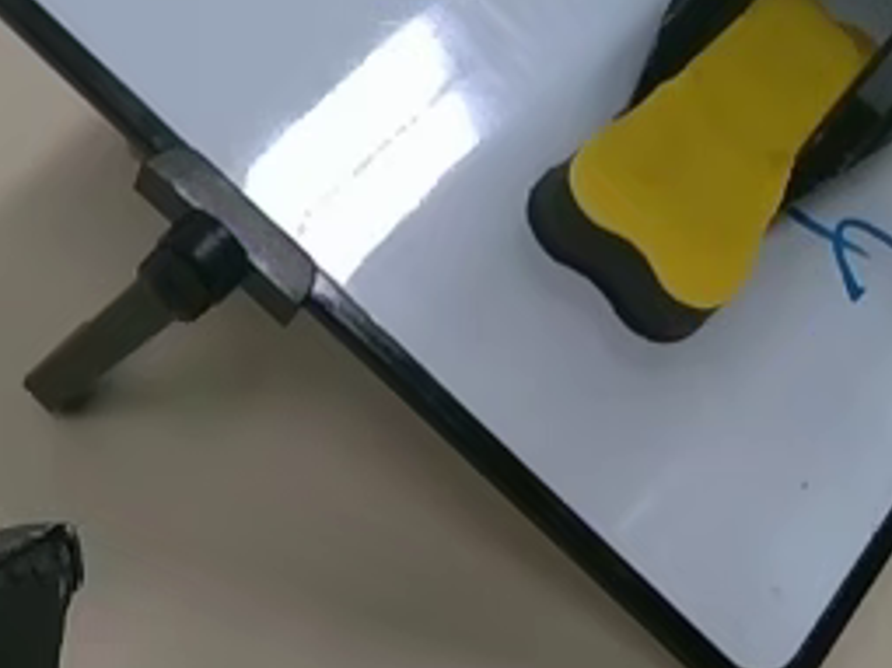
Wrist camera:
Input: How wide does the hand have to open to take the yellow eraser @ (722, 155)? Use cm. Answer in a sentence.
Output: A gripper closing on the yellow eraser @ (722, 155) needs an opening of about 3.0 centimeters.
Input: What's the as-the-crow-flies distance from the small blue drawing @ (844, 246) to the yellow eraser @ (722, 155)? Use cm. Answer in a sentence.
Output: The vector from the small blue drawing @ (844, 246) to the yellow eraser @ (722, 155) has a length of 4.2 centimeters.
